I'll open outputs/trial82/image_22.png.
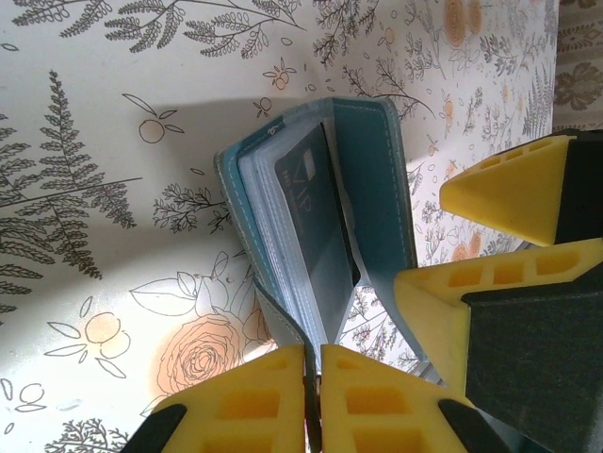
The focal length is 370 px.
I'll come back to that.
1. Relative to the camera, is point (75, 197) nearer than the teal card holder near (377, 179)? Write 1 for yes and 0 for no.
1
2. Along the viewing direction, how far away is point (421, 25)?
242 mm.
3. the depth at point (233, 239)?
152 mm.
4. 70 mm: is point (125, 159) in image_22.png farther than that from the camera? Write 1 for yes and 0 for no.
1
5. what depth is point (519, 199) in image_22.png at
186 mm.
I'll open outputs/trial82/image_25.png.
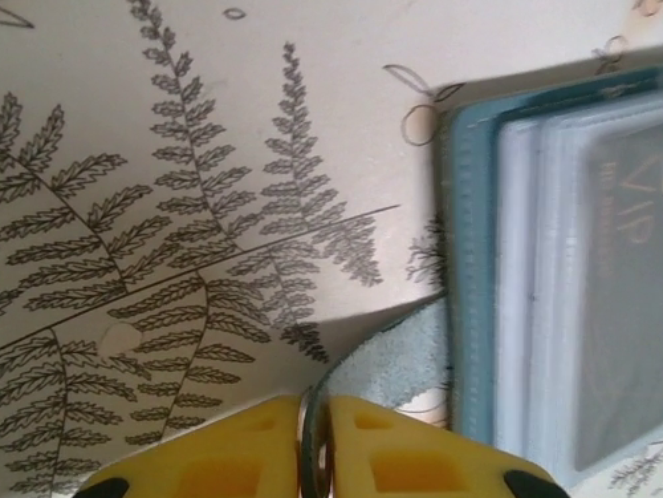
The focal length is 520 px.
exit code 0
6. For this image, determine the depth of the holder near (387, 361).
114 mm.
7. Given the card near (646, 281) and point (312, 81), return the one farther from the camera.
The card near (646, 281).
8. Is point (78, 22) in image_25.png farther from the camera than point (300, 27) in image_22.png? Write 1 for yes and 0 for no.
0
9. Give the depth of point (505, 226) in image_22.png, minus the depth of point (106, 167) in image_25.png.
118 mm.
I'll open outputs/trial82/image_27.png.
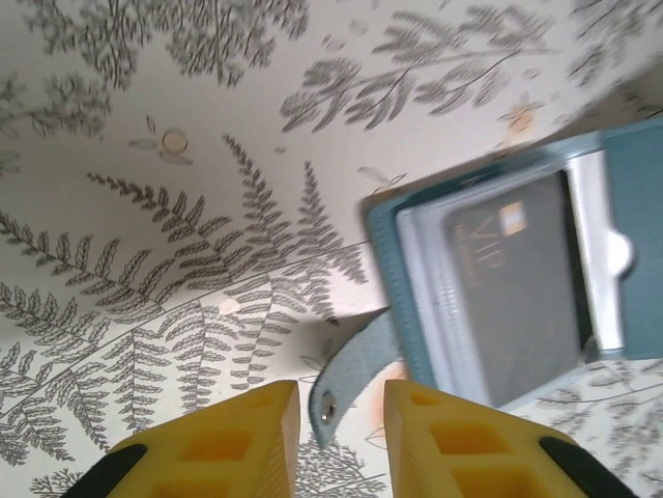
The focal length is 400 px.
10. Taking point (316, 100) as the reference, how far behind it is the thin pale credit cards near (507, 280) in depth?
21 mm.
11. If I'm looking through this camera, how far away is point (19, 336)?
128 mm.
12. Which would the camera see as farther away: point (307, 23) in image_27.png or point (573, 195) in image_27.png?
Point (573, 195) in image_27.png.
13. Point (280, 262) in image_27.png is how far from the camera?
145 mm.
